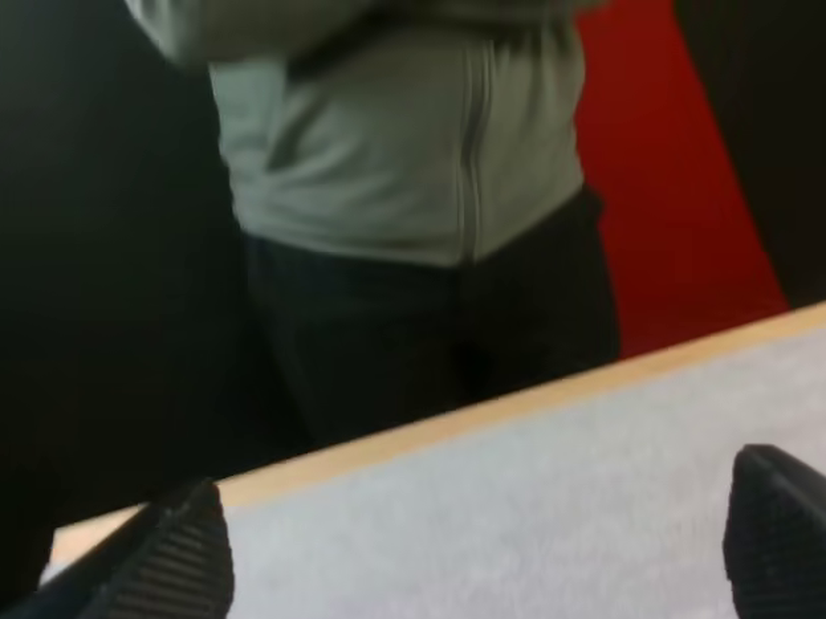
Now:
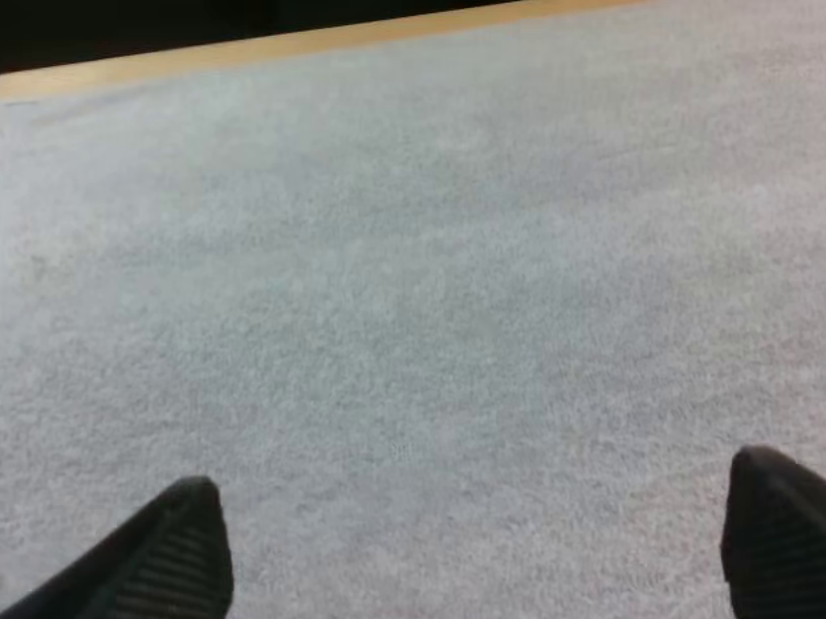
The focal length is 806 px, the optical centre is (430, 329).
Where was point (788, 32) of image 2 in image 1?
[767, 410]
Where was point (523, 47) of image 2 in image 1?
[531, 448]
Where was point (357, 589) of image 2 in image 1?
out of view
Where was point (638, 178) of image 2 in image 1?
[665, 599]
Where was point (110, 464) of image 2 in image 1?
out of view
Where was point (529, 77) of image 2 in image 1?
[543, 483]
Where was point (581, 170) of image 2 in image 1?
[610, 594]
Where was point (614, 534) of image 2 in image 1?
out of view
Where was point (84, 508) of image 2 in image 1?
out of view
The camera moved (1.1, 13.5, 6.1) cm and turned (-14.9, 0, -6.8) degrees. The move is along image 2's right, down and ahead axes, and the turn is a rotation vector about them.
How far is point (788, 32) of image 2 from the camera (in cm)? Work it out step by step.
Match in image 1: (767, 410)
Lens distortion: small
Corrected for the turn = (767, 410) rotated by (14.9, 0, 6.8) degrees = (768, 239)
Disparity in y = 239 - 32 = 207 px
Pixels from centre = 239 - 329 = -90 px
Depth = (focal length * move down - pixels from centre * move ahead) / disparity = (806 * 13.5 - (-90) * 6.1) / 207 = (10881 - (-549)) / 207 = 11430 / 207 = 55.2 cm
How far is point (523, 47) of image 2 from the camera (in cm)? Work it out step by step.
Match in image 1: (531, 448)
Lens distortion: small
Corrected for the turn = (531, 448) rotated by (14.9, 0, 6.8) degrees = (528, 249)
Disparity in y = 249 - 47 = 202 px
Pixels from centre = 249 - 329 = -80 px
Depth = (focal length * move down - pixels from centre * move ahead) / disparity = (806 * 13.5 - (-80) * 6.1) / 202 = (10881 - (-488)) / 202 = 11369 / 202 = 56.3 cm
